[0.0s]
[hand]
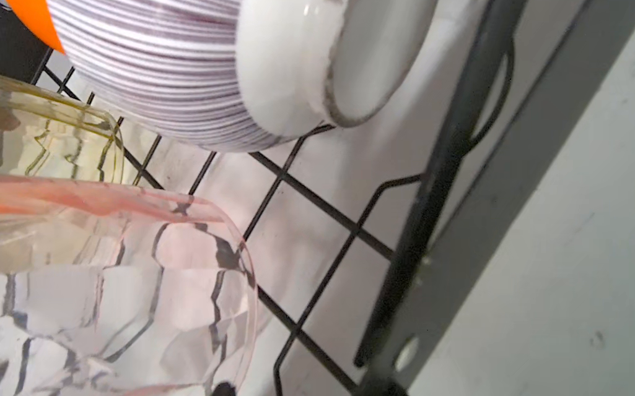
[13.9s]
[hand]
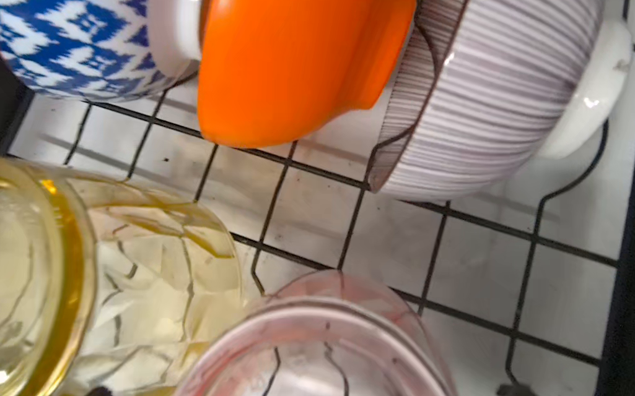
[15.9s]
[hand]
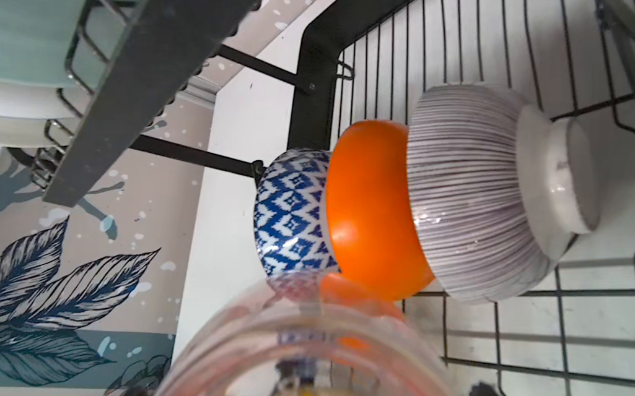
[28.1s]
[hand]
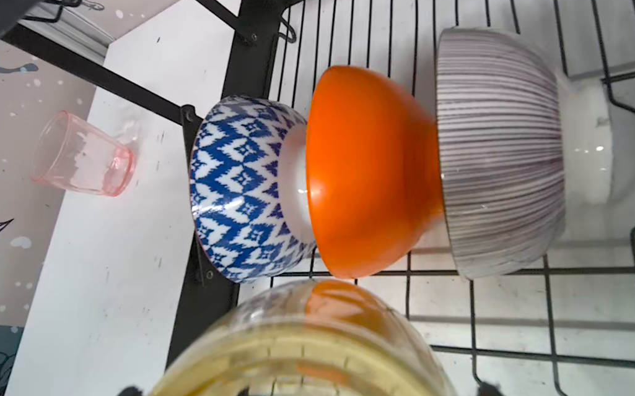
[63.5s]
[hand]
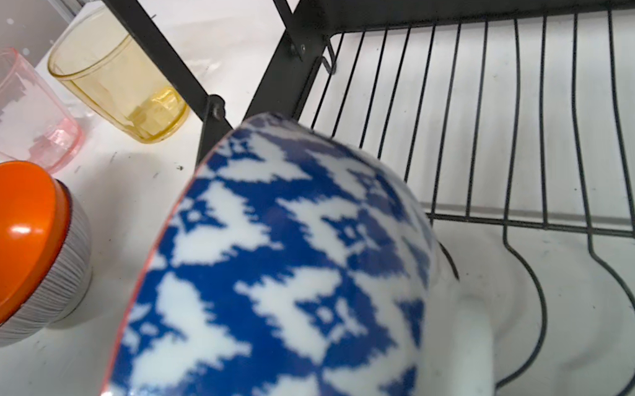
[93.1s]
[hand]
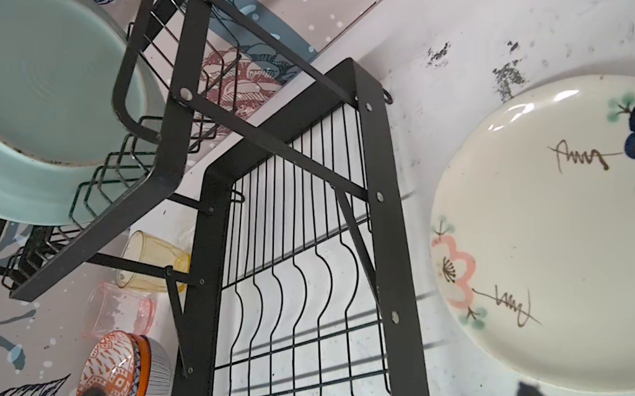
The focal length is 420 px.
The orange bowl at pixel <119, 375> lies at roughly 55 centimeters from the camera.
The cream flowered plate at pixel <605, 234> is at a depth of 28 centimeters.
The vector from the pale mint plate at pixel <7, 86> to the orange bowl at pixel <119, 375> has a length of 40 centimeters.
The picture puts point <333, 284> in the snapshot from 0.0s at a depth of 15 centimeters.
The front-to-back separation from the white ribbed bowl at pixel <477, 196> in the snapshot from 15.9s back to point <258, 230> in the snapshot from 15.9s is 12 centimeters.
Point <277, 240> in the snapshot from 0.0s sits 16 centimeters from the camera.
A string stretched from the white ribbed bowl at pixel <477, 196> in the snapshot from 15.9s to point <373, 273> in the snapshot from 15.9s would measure 8 centimeters.
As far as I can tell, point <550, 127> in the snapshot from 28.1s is 15 centimeters from the camera.
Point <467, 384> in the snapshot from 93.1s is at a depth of 31 centimeters.
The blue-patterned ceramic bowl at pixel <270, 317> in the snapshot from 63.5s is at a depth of 6 centimeters.
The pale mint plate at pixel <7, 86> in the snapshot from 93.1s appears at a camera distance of 26 centimeters.
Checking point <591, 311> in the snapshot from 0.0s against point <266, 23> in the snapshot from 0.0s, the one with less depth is point <266, 23> in the snapshot from 0.0s.
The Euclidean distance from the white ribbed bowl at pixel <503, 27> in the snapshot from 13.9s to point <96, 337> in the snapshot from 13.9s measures 12 centimeters.
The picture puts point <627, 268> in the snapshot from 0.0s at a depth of 11 centimeters.
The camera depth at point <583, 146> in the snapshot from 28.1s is 16 centimeters.
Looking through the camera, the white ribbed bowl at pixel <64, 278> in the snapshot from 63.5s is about 26 centimeters away.
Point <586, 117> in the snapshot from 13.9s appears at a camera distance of 13 centimeters.
